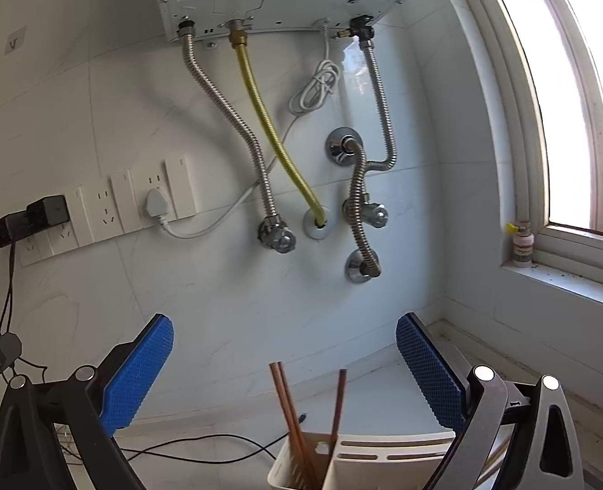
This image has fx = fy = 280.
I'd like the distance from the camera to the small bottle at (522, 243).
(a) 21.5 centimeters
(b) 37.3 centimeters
(b)
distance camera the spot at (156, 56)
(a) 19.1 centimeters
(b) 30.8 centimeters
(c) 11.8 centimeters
(b)
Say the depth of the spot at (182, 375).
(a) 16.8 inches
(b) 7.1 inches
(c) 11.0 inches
(a)
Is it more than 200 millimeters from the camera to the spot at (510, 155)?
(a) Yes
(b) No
(a)
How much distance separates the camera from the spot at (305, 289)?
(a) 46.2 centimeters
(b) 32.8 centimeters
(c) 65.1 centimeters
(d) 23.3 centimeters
(a)
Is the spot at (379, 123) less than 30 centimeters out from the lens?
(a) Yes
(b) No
(b)
